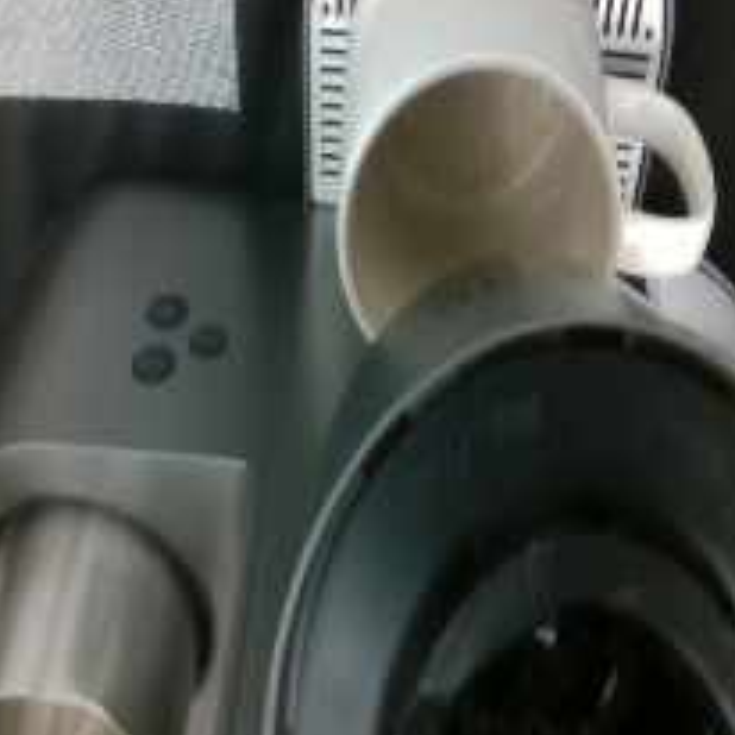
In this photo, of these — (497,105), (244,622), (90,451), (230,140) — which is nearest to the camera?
(244,622)

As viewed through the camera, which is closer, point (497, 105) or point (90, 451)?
point (90, 451)

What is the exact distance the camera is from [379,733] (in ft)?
0.482

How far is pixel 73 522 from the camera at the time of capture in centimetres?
33.1

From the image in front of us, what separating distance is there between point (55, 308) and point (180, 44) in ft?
0.319

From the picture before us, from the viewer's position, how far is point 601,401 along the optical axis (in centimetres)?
14.2

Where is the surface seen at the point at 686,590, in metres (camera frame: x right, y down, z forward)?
(0.052, 0.024, 0.142)

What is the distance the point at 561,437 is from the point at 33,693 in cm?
21.6

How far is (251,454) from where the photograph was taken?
318 mm

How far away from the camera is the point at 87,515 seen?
332 millimetres

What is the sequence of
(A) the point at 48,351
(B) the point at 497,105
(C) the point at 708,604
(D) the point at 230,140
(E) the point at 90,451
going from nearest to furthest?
1. (C) the point at 708,604
2. (E) the point at 90,451
3. (A) the point at 48,351
4. (B) the point at 497,105
5. (D) the point at 230,140

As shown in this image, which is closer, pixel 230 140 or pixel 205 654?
pixel 205 654

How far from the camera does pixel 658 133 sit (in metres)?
0.340

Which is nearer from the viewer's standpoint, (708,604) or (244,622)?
(708,604)

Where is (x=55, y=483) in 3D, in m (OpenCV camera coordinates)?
(-0.115, 0.028, 0.325)

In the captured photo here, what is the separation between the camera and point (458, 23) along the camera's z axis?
0.283m

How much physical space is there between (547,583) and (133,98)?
0.318m

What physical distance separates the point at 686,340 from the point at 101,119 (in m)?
0.334

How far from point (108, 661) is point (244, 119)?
0.177m

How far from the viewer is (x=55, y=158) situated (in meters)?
0.425

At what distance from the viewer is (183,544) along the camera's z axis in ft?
1.099

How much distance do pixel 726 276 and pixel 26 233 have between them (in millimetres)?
344

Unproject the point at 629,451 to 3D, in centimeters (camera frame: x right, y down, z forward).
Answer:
(4.3, 0.9, 14.3)
